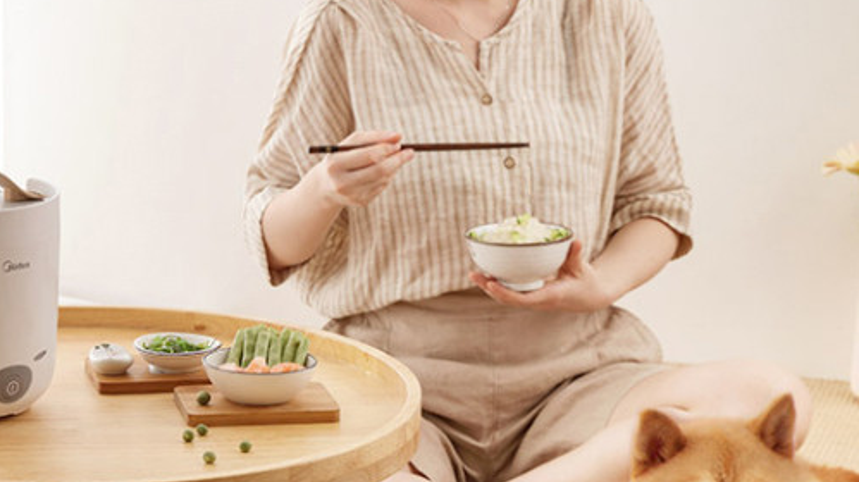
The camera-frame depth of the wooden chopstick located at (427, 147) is 2682 mm.
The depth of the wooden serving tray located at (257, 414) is 2039 mm.
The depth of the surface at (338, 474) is 1920 mm.
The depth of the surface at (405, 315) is 2965 mm.
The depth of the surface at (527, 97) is 2952 mm.
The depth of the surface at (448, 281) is 2932 mm.
